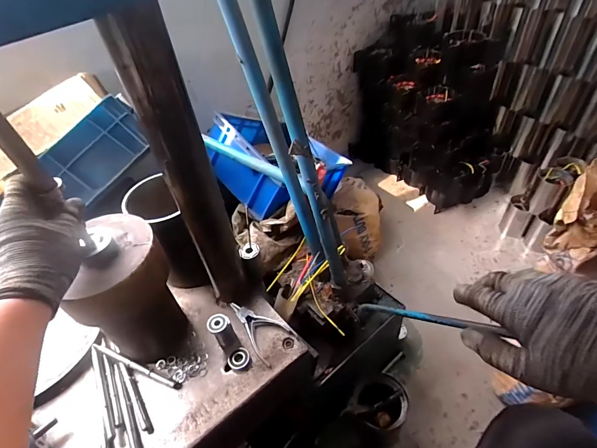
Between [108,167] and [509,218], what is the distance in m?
1.267

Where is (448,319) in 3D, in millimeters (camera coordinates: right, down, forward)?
(198, 127, 466)

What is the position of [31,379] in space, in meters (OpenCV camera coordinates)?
(-0.239, 0.139, 0.315)

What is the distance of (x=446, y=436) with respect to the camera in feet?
2.791

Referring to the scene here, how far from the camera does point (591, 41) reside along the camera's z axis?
106.6cm

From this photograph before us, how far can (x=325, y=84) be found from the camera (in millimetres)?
1377

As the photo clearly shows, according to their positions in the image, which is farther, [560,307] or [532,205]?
[532,205]

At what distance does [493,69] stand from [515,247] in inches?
26.10

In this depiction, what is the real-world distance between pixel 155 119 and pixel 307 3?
95.2 centimetres

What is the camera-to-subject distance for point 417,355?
102.0 cm

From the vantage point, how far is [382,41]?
1.461m

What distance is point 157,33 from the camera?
348 mm

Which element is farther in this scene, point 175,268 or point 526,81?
point 526,81

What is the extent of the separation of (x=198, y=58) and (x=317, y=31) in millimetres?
477

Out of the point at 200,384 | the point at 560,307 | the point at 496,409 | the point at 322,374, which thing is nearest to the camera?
the point at 560,307

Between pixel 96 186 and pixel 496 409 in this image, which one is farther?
pixel 496 409

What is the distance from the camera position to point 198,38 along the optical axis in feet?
3.082

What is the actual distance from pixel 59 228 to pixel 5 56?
634 millimetres

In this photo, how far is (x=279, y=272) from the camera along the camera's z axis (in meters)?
0.829

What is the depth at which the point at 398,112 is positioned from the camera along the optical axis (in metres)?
1.380

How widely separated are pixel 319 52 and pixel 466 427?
123.7cm

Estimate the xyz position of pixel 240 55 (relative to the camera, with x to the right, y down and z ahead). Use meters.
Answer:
(-0.083, -0.242, 0.507)

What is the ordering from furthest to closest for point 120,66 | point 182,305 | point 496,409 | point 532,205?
1. point 532,205
2. point 496,409
3. point 182,305
4. point 120,66
